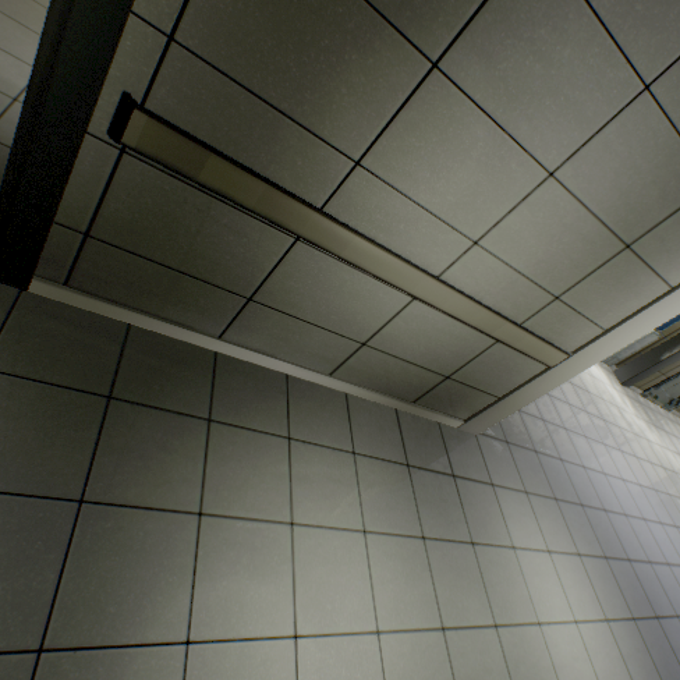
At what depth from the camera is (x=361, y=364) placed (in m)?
3.09

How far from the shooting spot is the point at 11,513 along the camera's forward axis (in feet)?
5.78

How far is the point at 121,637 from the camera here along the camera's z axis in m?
1.74

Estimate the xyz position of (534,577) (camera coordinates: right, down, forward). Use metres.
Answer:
(1.49, 1.81, 3.38)

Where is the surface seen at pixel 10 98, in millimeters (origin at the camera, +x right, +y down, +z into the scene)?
(-2125, -1575, 2978)

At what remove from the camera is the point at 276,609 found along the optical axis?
2.12 m

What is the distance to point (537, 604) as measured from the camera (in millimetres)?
3226

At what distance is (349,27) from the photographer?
1.54m

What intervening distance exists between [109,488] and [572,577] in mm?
3631

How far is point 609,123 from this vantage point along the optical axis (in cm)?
190

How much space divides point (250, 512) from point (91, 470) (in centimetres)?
76

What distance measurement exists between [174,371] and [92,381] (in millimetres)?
412

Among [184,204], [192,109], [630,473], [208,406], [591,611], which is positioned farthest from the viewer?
[630,473]

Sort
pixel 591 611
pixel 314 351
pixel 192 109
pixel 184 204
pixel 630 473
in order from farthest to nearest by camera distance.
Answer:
pixel 630 473
pixel 591 611
pixel 314 351
pixel 184 204
pixel 192 109

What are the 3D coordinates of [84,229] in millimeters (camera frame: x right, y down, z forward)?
(-1149, -507, 2077)

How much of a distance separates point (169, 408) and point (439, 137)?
1869 mm

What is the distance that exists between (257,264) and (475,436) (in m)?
2.71

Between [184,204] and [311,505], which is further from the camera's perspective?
[311,505]

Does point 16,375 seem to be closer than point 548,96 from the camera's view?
No

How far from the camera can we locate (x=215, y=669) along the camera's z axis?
6.08 ft

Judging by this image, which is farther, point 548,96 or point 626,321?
point 626,321

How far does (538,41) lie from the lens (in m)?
1.62

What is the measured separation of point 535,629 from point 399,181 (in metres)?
3.11
